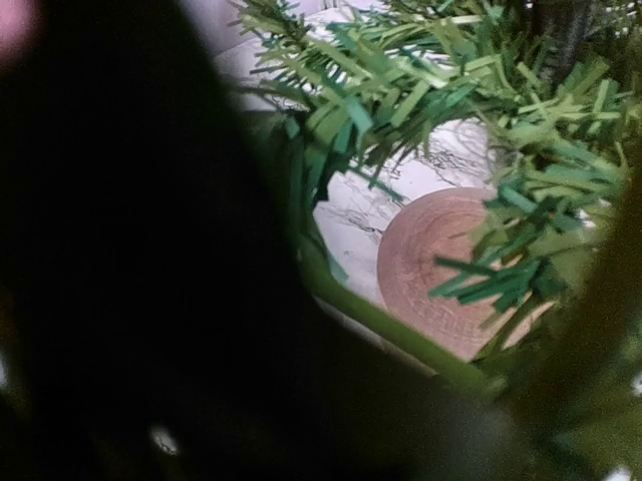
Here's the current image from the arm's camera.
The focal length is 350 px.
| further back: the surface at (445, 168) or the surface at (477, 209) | surface at (445, 168) |
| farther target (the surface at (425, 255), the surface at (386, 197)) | surface at (386, 197) |
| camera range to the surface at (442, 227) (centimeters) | 17.5 |
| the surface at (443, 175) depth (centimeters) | 26.5 |
